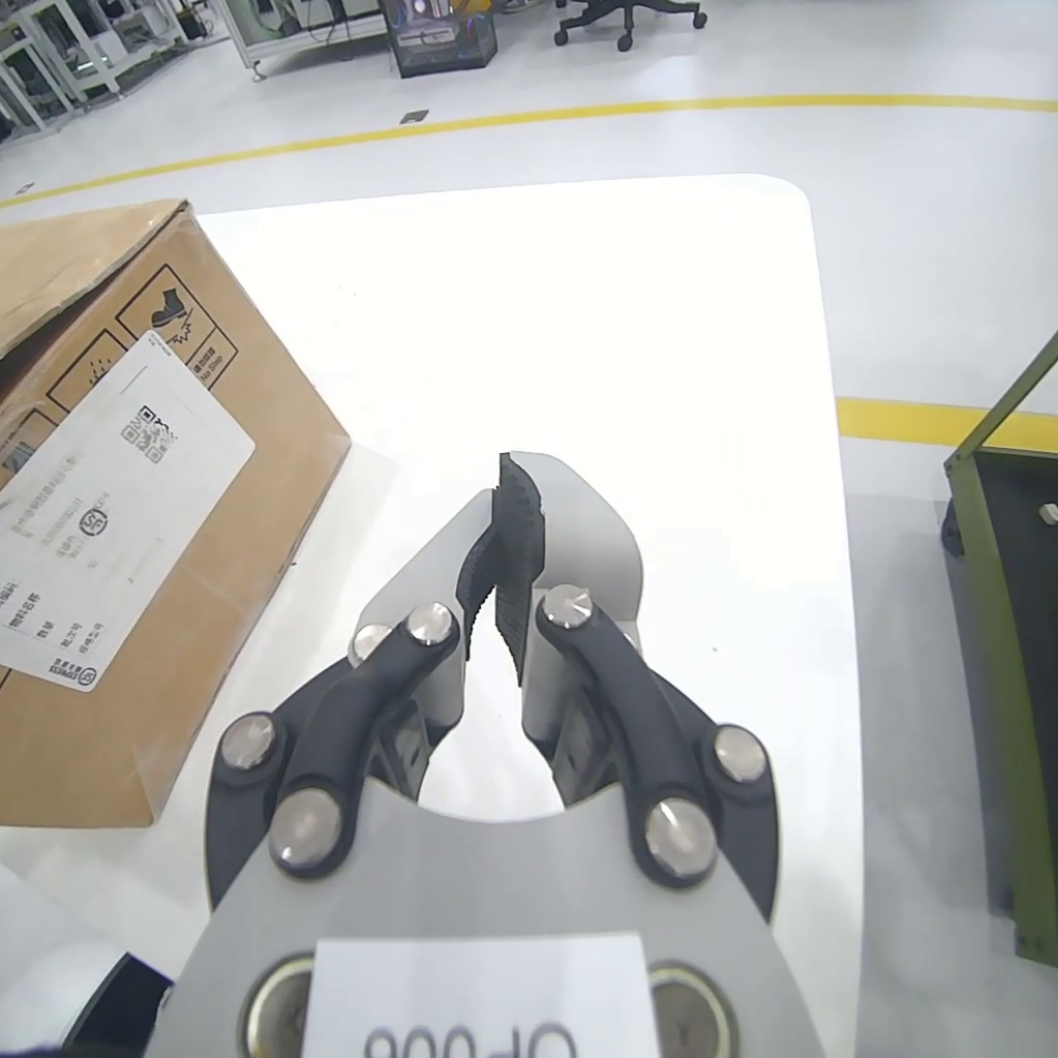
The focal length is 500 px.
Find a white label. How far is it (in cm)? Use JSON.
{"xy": [69, 516], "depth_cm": 18.1}
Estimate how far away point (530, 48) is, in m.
2.315
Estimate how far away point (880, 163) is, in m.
1.381
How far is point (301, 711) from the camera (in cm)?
7.7
